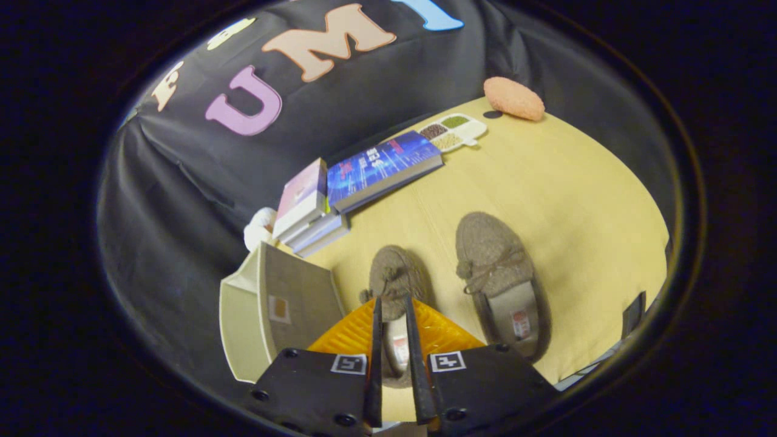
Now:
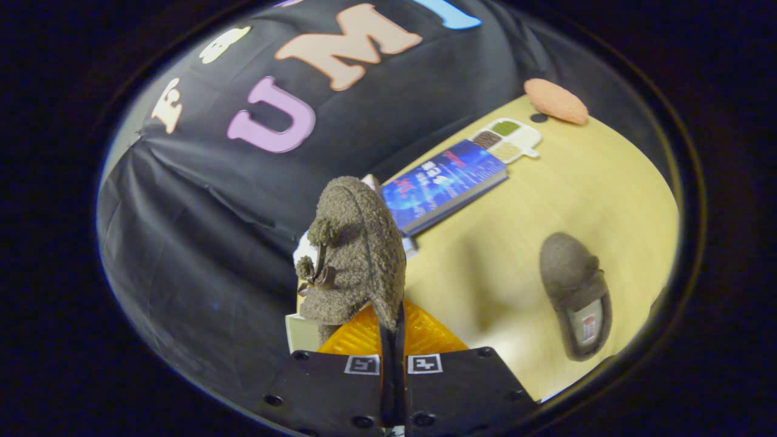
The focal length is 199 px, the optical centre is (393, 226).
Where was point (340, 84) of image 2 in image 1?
[309, 76]
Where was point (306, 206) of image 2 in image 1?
[263, 188]
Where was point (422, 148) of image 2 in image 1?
[376, 139]
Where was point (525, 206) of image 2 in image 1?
[455, 190]
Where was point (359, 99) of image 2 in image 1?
[325, 90]
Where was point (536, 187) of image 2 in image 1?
[470, 174]
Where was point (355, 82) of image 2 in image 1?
[323, 75]
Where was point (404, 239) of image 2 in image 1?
[337, 216]
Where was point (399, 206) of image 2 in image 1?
[337, 185]
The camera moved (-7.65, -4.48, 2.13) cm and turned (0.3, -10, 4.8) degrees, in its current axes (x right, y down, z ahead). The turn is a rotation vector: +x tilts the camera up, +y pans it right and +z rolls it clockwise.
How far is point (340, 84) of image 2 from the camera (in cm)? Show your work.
In image 1: (309, 76)
Lens distortion: too large to triangulate
Depth ≈ 45.7 cm
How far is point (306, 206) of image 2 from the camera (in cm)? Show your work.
In image 1: (263, 188)
Lens distortion: too large to triangulate
Depth ≈ 84.6 cm
